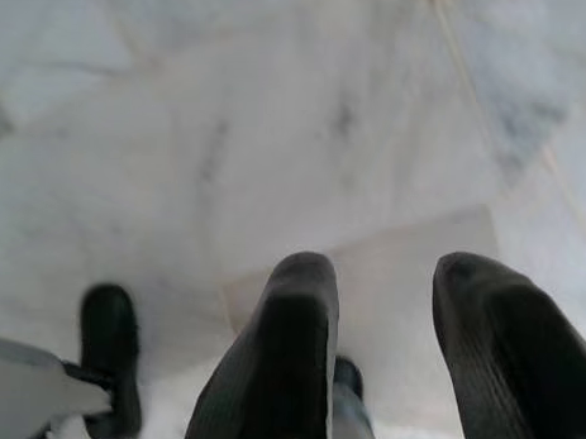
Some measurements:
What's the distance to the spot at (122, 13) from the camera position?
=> roughly 70.5 centimeters
